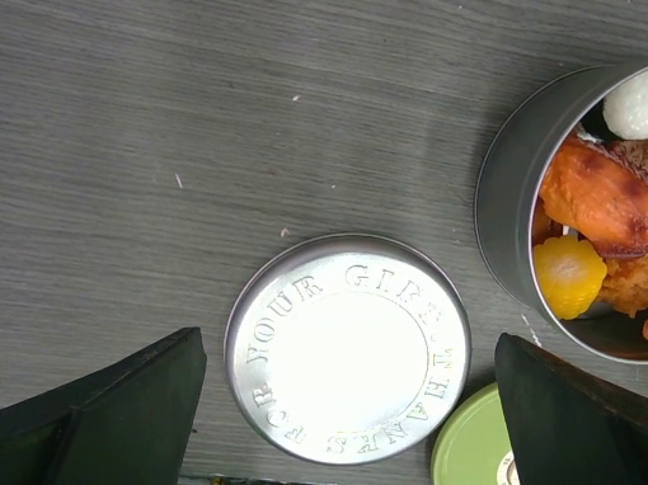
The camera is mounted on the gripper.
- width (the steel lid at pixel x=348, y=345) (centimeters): 13.0
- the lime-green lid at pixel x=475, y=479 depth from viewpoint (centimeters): 29.8
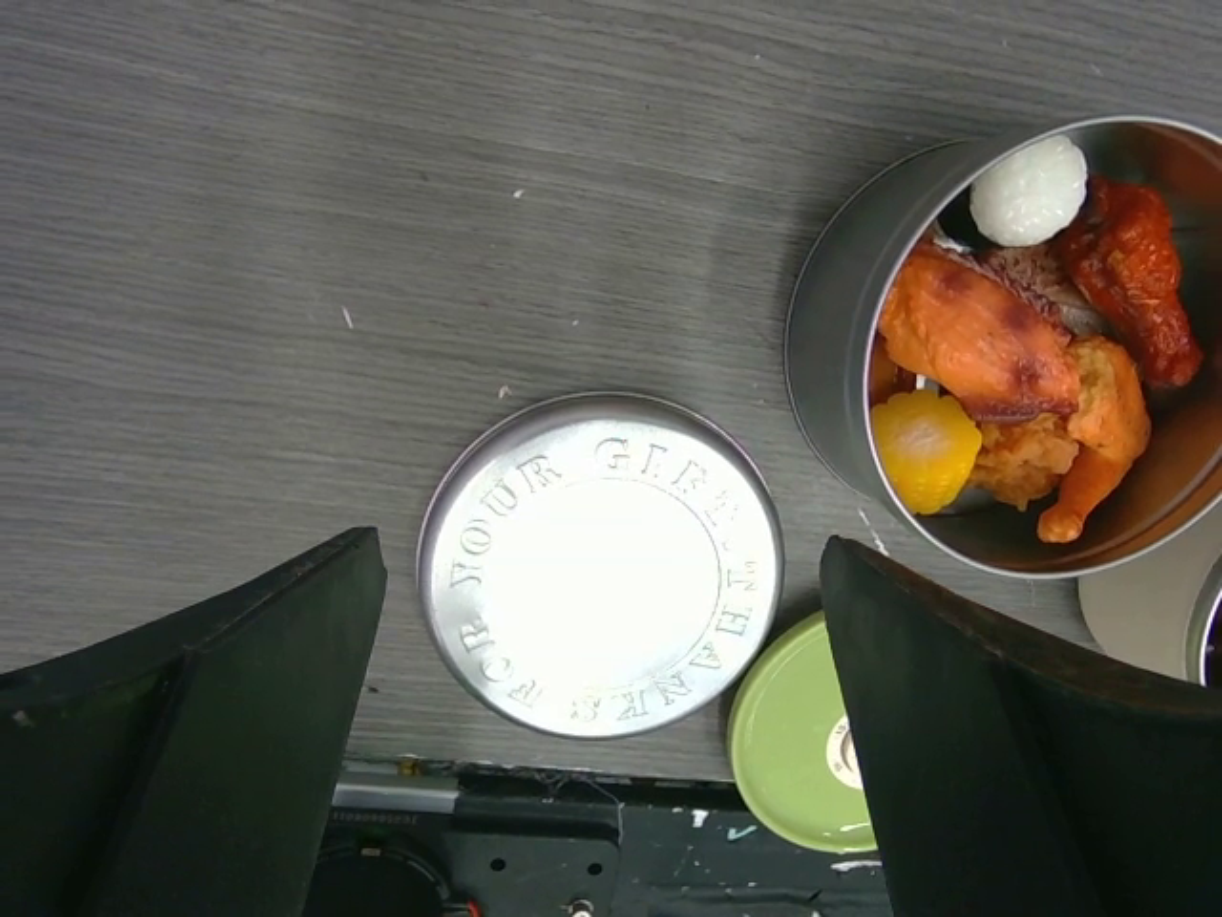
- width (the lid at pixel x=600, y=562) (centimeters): 13.0
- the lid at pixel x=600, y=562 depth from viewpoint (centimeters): 26.4
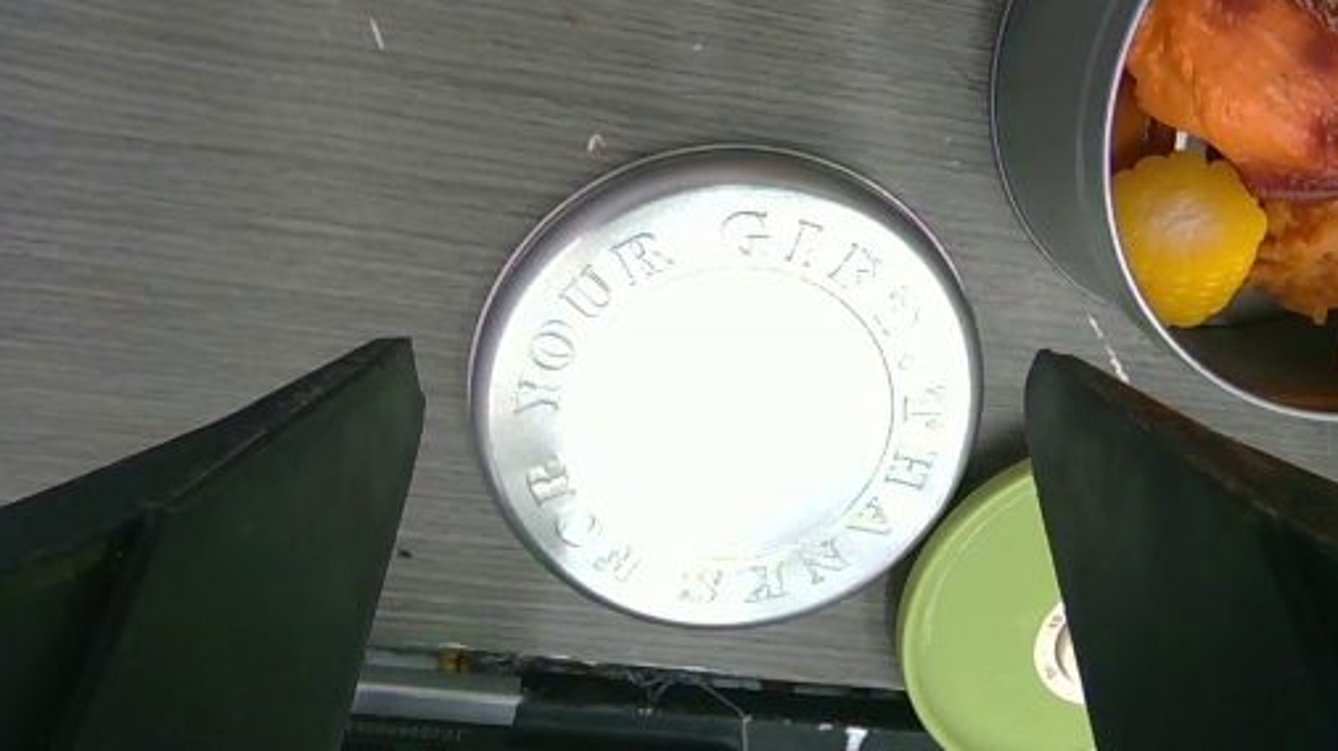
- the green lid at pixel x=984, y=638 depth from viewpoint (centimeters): 29.5
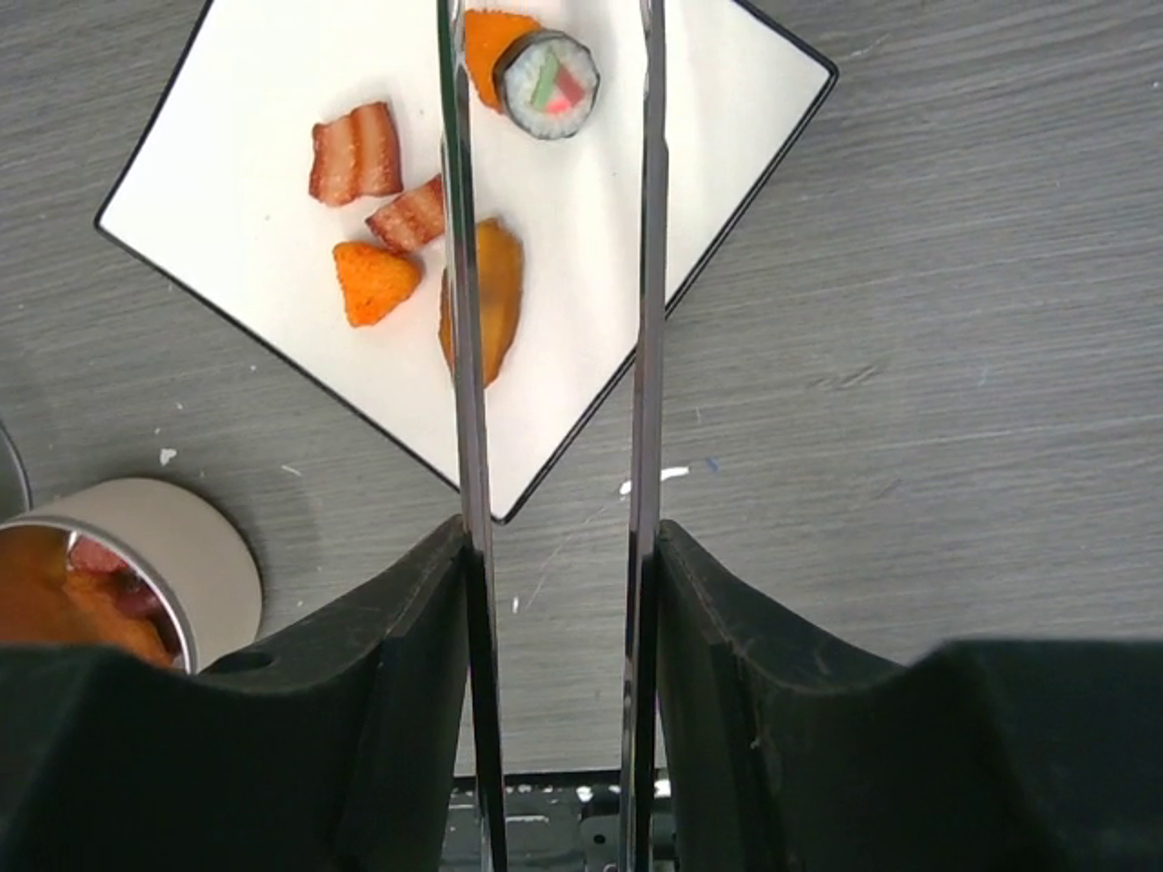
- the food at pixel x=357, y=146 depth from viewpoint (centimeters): 27.5
